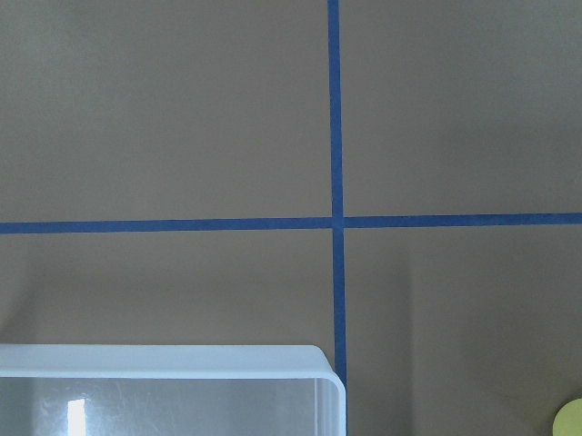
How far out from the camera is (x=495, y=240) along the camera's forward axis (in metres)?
0.366

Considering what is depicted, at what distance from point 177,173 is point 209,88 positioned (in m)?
0.080

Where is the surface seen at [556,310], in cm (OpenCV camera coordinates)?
(22.8, 7.7, 36.3)

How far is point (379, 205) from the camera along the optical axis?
1.213 ft

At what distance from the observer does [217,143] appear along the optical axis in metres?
0.374

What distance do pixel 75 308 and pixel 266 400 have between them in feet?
0.611

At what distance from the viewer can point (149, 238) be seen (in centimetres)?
37.4

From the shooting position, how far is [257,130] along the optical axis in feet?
1.227

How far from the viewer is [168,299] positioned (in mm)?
371

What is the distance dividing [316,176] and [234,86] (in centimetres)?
10.9

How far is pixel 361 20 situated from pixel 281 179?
158 mm

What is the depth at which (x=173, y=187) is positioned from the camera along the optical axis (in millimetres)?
374

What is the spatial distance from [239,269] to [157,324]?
87 mm

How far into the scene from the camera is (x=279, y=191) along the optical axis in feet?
1.220

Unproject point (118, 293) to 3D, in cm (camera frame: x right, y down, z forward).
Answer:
(-15.2, 6.5, 37.3)

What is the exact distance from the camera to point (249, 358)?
0.320 meters

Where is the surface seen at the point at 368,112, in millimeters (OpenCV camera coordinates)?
(68, -95, 372)

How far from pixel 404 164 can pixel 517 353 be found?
19.0 cm
